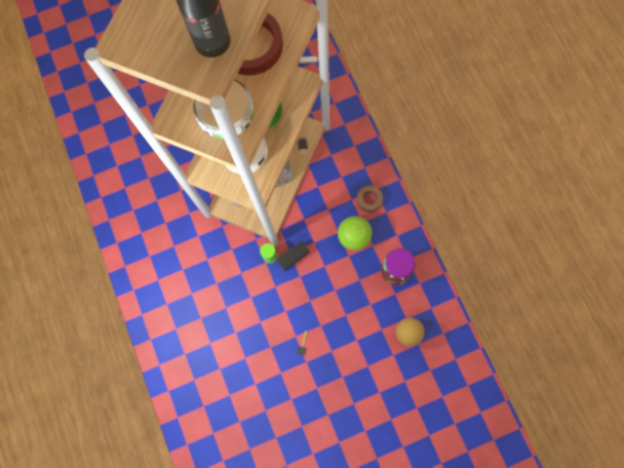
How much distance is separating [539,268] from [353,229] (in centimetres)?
98.0

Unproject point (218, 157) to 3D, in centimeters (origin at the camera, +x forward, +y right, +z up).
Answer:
(90.3, -13.7, 11.3)

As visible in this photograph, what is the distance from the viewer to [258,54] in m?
0.94

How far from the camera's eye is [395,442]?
122.2 centimetres

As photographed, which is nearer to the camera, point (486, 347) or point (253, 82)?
point (253, 82)

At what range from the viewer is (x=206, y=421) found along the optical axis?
1.25 metres

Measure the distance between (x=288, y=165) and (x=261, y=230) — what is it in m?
0.16

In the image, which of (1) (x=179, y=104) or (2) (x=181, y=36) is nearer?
(2) (x=181, y=36)

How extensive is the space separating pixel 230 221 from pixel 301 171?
0.19 meters

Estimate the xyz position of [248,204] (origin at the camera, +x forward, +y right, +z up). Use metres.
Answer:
(1.111, -0.116, 0.054)

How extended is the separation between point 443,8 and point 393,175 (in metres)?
1.15

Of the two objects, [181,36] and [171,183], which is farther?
[171,183]

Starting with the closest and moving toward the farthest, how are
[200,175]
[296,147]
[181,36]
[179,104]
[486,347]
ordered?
1. [181,36]
2. [179,104]
3. [200,175]
4. [296,147]
5. [486,347]

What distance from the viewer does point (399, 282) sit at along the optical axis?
1256mm

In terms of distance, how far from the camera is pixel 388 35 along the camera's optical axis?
2213 mm

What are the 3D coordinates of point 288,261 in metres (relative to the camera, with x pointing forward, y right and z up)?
(1.292, -0.050, -0.059)

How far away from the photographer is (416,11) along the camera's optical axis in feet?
7.33

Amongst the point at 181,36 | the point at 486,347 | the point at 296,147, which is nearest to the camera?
the point at 181,36

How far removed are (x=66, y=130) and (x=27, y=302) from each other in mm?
850

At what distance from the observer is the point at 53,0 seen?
59.13 inches

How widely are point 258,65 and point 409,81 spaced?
53.40 inches

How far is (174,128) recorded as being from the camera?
0.92 m

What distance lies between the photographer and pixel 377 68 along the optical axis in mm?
2182
